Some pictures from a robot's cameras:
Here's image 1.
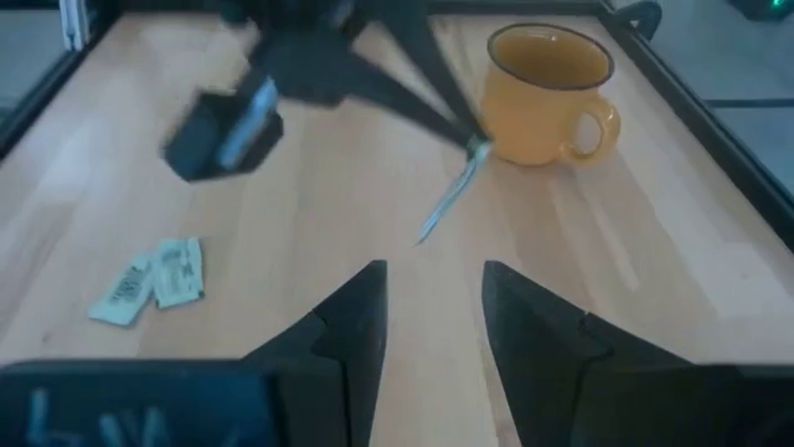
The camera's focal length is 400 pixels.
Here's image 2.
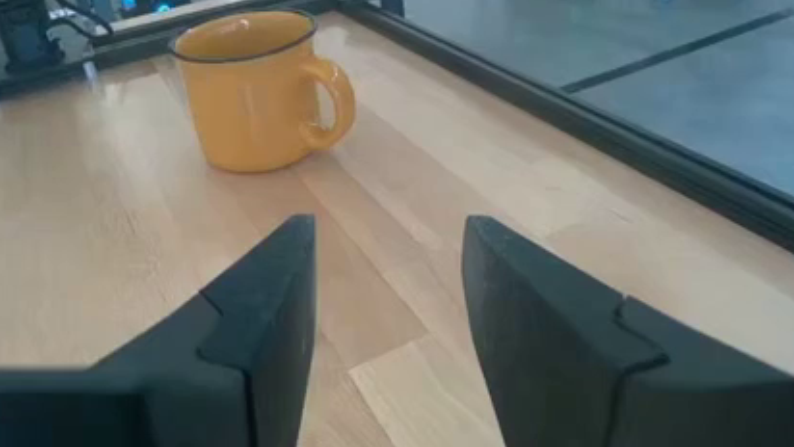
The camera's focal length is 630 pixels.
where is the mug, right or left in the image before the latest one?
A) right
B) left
A) right
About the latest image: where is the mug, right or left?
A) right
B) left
B) left
